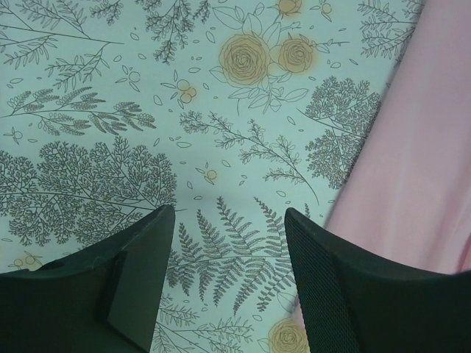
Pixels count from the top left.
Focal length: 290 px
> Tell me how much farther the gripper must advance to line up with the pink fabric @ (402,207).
5.4 cm
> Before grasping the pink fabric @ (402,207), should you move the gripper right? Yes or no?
Yes
